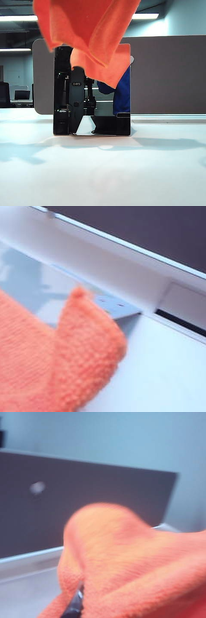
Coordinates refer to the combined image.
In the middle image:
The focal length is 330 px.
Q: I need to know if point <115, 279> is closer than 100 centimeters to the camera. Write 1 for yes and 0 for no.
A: 1
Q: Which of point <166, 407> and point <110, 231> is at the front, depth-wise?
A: point <166, 407>
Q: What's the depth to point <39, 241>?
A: about 69.8 centimeters
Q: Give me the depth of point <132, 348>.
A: about 54.8 centimeters
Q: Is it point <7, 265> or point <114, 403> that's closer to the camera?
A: point <7, 265>
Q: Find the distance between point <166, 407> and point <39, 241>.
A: about 42.2 centimeters
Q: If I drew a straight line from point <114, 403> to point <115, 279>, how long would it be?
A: about 25.3 centimeters
